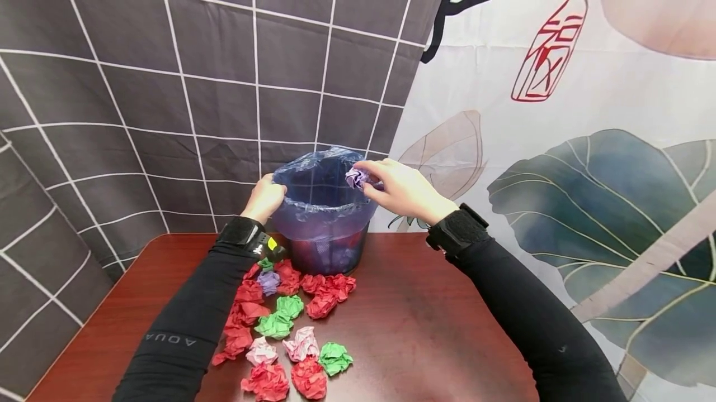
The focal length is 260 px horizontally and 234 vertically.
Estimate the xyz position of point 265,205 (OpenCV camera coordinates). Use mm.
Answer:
(-149, 9, 444)

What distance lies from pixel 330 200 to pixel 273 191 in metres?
0.252

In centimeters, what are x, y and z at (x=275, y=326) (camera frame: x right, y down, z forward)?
(-15.1, 26.6, 50.0)

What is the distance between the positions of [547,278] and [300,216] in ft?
2.158

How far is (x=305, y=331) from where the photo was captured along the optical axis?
0.493 meters

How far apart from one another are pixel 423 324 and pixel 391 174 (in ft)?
1.266

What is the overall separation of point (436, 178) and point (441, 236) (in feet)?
1.185

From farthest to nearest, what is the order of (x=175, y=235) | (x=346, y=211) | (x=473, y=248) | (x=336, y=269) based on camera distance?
(x=175, y=235) > (x=336, y=269) > (x=346, y=211) > (x=473, y=248)

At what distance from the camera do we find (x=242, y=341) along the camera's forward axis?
47.0 cm

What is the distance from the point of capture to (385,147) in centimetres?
63.4

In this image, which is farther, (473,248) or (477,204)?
(477,204)

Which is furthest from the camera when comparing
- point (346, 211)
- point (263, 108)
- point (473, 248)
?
point (263, 108)

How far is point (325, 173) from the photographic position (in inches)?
25.76

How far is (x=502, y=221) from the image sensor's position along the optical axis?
2.639ft

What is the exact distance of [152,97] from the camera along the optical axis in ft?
1.544

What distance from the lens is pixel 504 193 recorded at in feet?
2.485

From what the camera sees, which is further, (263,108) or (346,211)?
(263,108)

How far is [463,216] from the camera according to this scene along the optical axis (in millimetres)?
366

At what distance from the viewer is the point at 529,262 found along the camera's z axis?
2.441ft

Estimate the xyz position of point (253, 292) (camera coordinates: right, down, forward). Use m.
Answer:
(-0.211, 0.213, 0.550)

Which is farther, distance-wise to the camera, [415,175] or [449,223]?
[415,175]

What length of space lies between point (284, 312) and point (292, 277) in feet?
0.310

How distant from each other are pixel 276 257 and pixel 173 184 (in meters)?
0.365
